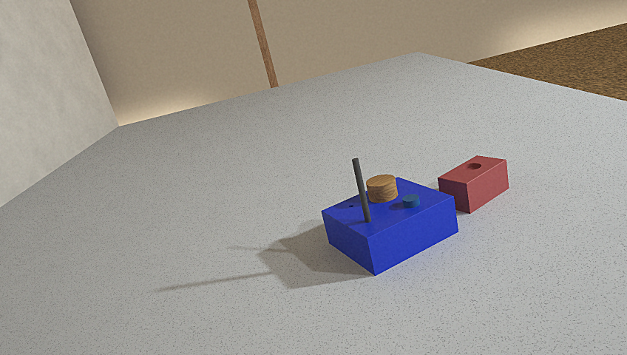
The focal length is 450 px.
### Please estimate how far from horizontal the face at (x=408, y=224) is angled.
90 degrees

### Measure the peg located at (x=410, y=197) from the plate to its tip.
6 mm

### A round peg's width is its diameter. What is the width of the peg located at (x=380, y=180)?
28 mm

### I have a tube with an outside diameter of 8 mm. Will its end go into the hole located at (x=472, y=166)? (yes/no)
yes

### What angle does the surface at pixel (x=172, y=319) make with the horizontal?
0 degrees

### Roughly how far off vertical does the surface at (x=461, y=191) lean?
0 degrees

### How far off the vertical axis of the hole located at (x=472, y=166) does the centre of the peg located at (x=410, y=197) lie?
98 mm

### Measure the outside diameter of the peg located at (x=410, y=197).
15 mm

